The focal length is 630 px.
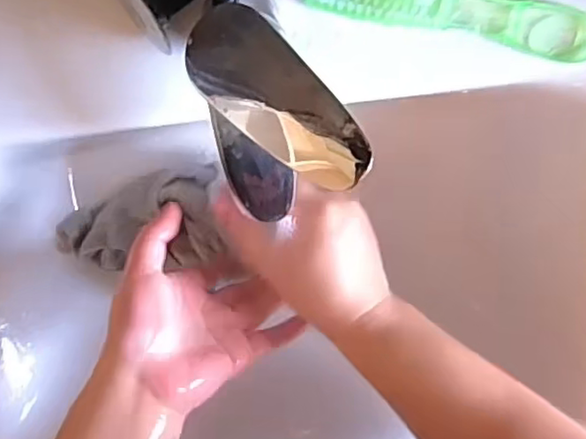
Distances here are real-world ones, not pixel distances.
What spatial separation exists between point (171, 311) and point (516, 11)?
0.29 m

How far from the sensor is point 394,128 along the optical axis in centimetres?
45.9

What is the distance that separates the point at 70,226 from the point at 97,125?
0.12 m

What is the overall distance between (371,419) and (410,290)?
0.10m

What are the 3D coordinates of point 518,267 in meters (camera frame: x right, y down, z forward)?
(0.172, 0.036, 0.493)

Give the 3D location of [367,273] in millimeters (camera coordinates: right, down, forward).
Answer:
(48, 36, 421)

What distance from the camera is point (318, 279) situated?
0.40 metres

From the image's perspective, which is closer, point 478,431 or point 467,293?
point 478,431

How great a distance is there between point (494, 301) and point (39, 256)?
1.176 feet

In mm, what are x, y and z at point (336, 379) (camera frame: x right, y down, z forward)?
(32, 121, 483)

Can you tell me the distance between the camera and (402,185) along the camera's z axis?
0.47 metres

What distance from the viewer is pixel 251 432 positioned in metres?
0.46

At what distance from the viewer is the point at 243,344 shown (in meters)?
0.43

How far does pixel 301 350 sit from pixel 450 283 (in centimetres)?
12.6

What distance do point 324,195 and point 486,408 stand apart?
15.8 cm

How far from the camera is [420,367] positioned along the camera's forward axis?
0.39 m

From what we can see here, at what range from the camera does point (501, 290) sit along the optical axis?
0.50 m

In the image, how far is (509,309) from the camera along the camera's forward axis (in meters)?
0.50

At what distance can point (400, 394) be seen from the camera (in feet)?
1.31
